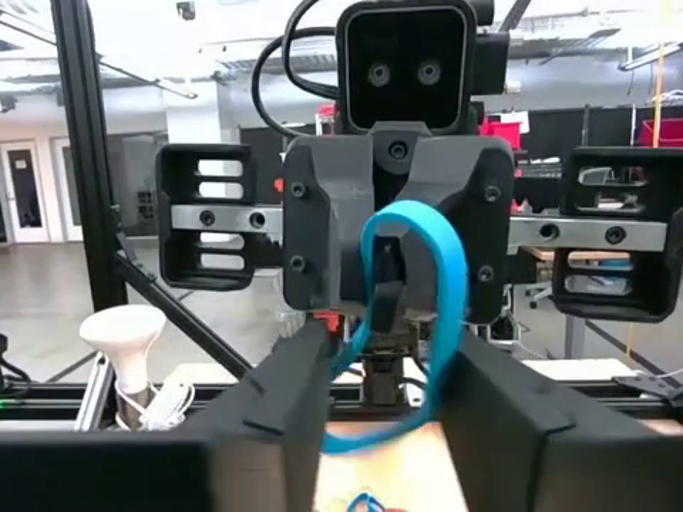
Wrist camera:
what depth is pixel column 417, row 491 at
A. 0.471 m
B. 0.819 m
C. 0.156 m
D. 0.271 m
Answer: A. 0.471 m
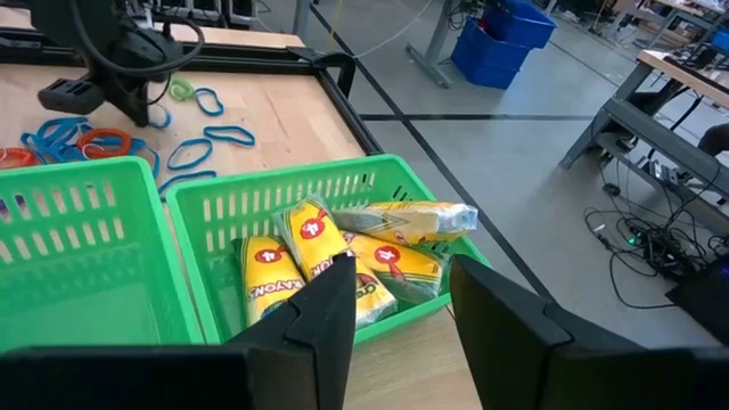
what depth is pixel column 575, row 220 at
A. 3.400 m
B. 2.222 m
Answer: B. 2.222 m
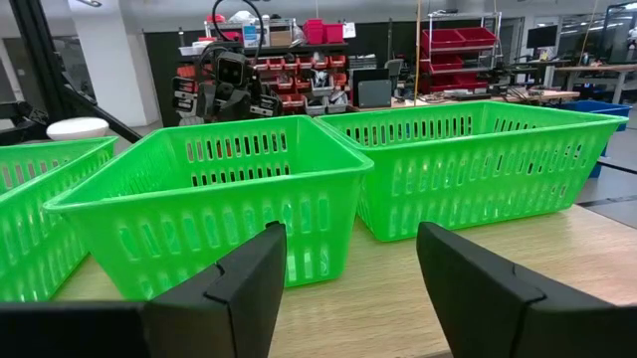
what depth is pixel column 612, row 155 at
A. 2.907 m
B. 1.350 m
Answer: A. 2.907 m
